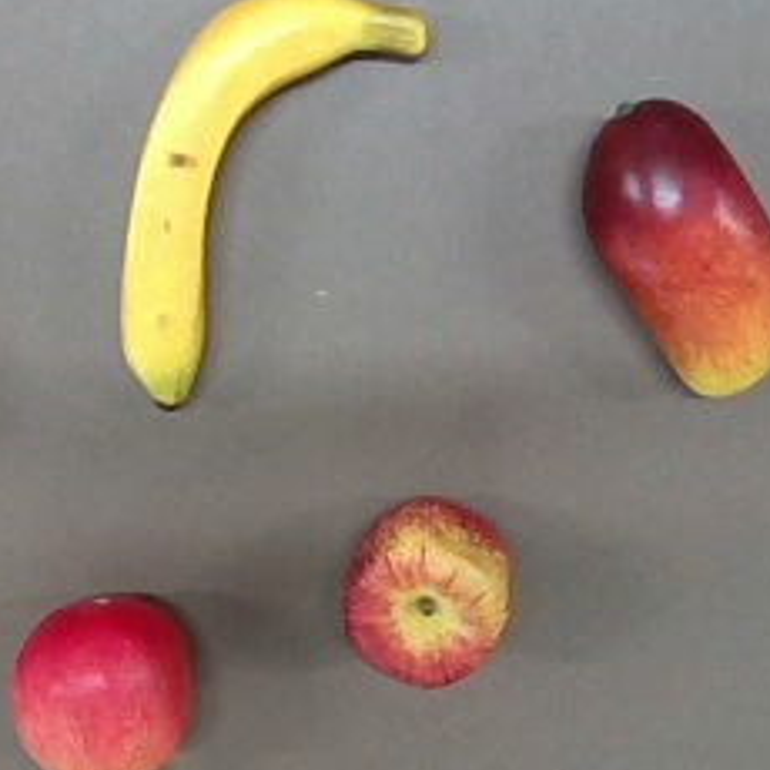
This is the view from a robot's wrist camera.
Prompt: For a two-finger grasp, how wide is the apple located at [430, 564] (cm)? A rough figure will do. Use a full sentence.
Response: Edge to edge, the apple located at [430, 564] spans 6 centimetres.

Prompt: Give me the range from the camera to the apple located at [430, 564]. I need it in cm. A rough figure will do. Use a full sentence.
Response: The z-distance from the camera to the apple located at [430, 564] is 51 centimetres.

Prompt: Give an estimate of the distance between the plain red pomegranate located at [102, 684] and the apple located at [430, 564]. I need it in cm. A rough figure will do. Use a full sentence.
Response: The plain red pomegranate located at [102, 684] and the apple located at [430, 564] are 14 centimetres apart.

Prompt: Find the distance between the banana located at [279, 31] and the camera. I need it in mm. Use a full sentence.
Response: From where the picture was taken, the banana located at [279, 31] is about 506 millimetres away.

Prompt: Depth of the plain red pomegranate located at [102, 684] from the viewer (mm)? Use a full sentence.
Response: Measured from the camera, the plain red pomegranate located at [102, 684] is 525 millimetres away.

